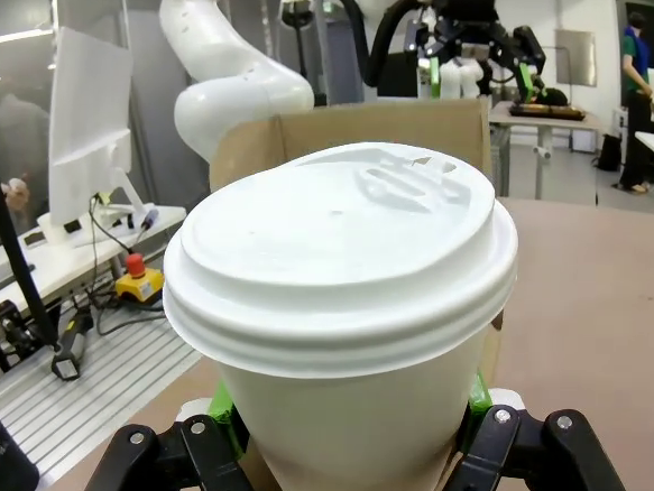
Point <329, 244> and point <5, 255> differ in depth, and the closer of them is point <329, 244>.
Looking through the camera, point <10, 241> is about 41.2 cm away.
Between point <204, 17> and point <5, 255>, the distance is 83.1 cm.
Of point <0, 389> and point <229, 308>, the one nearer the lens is point <229, 308>.
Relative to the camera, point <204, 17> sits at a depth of 59.9 cm.
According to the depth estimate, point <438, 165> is 9.9 cm from the camera.
